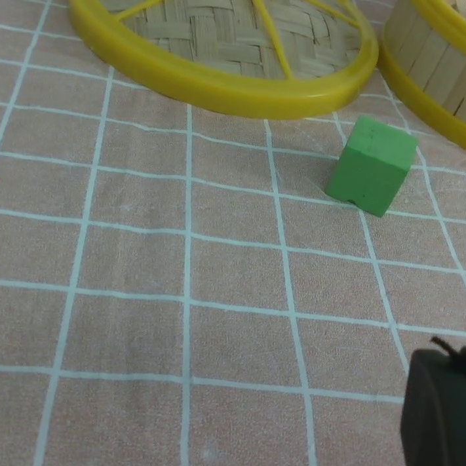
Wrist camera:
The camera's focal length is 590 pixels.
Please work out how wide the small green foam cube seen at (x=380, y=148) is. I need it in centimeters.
3.6
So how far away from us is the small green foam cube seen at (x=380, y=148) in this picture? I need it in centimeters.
31.9
